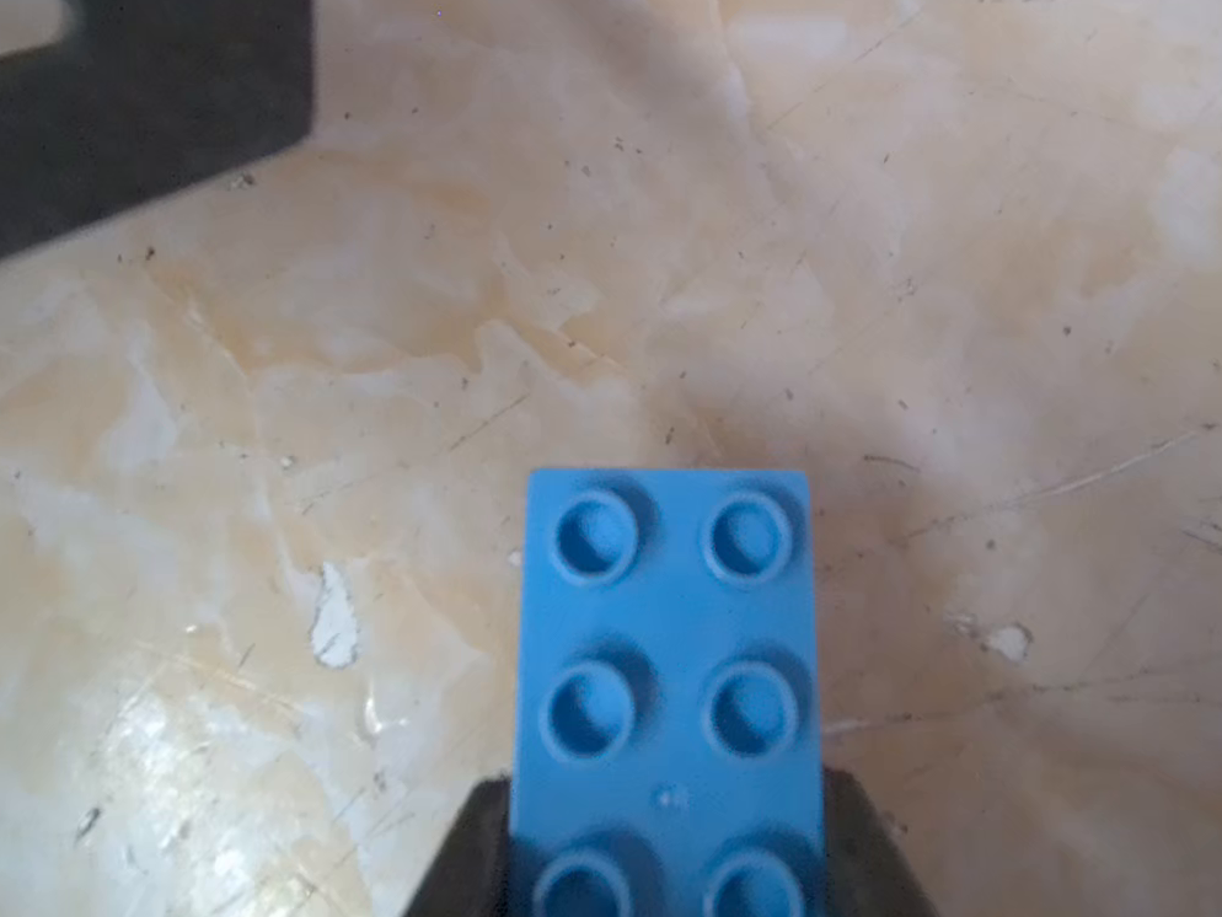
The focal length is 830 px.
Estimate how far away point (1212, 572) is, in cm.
15.0
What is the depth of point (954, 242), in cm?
16.7
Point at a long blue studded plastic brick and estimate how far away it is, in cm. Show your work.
Location: (668, 881)
Edges: (512, 797), (820, 797)
Span in the image = 820 − 512 = 308 px
Actual span ≈ 3.0 cm
Depth = focal length × actual span / span in the image = 830 × 3.0 / 308 = 8.1 cm
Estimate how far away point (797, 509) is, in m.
0.088
